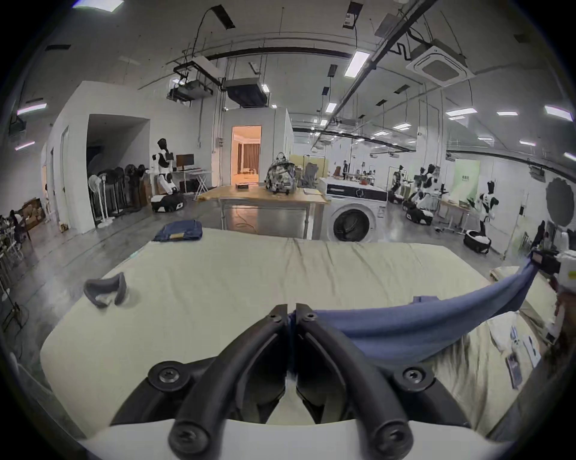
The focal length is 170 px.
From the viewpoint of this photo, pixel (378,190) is 4.5 feet away.
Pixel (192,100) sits 13.9 feet from the camera.
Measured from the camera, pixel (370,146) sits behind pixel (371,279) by 19.0 feet.
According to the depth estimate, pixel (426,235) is 9.6 feet from the camera.
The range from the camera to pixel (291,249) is 2.8 feet.
